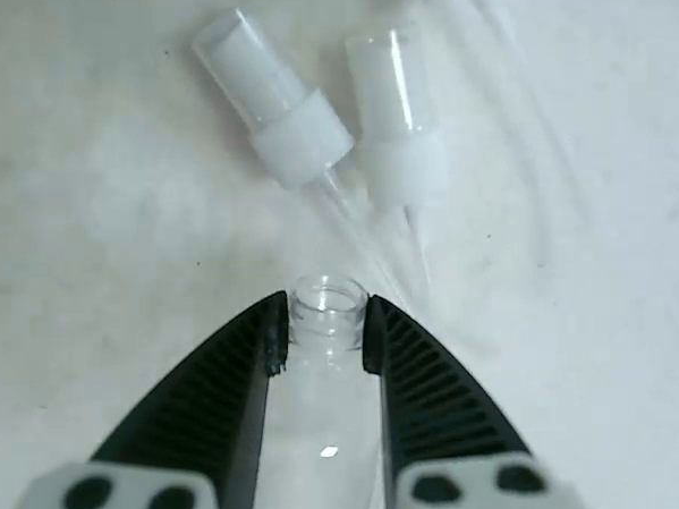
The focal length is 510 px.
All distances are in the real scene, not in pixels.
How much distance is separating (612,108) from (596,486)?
14.6 centimetres

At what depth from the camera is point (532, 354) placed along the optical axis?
178mm

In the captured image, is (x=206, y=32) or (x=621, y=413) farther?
(x=621, y=413)

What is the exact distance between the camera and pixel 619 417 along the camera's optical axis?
7.44 inches

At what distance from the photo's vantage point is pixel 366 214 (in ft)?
0.52

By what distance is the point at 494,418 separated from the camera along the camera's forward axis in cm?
9.4

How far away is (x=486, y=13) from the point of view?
0.14 metres

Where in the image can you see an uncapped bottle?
(328, 298)

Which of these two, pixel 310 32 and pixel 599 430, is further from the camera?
pixel 599 430

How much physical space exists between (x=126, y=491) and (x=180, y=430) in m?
0.02

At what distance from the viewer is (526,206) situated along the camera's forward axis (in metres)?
0.16

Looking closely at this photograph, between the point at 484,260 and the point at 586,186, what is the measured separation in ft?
0.12

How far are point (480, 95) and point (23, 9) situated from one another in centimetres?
12.4

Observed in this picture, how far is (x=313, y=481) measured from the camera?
0.646 feet

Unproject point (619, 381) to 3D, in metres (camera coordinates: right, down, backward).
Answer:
(0.101, 0.046, -0.183)

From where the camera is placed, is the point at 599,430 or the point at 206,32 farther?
the point at 599,430

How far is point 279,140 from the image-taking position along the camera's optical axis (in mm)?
136

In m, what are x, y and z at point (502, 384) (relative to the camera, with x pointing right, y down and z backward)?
(0.059, 0.047, -0.182)
